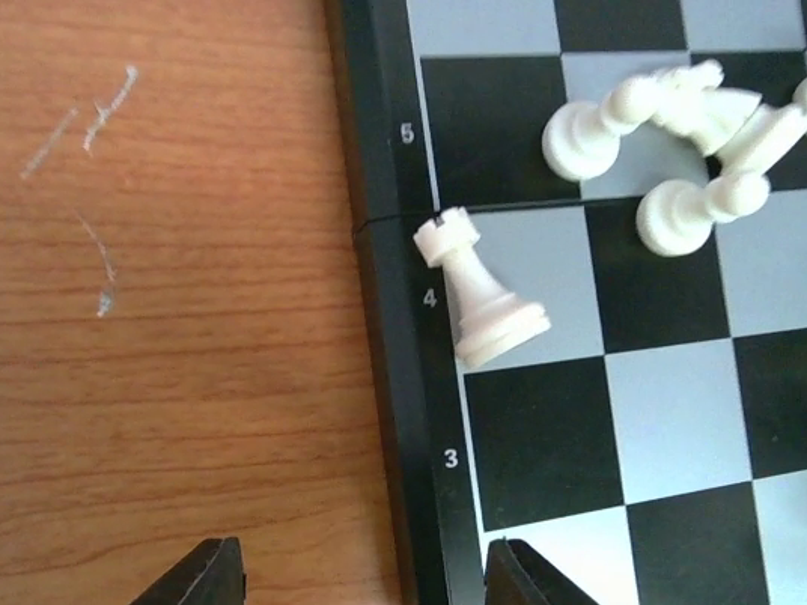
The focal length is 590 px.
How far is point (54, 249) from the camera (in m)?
0.118
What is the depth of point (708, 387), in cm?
12.7
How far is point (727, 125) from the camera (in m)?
0.122
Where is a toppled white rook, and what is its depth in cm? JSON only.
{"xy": [481, 294], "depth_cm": 11.5}
